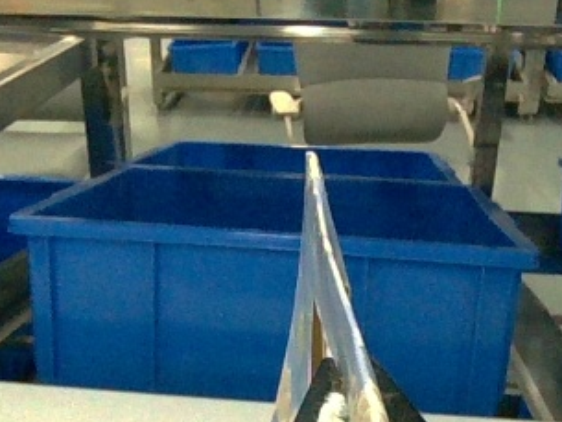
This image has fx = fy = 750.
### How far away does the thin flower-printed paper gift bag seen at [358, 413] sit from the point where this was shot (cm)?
8.2 cm

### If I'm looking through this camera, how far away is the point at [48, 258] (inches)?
26.6 in

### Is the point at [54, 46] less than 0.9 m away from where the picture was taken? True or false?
False

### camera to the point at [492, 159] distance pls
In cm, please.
119.8 cm

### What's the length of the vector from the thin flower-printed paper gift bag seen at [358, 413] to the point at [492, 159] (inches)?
46.0 in

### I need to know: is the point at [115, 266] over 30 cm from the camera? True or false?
True

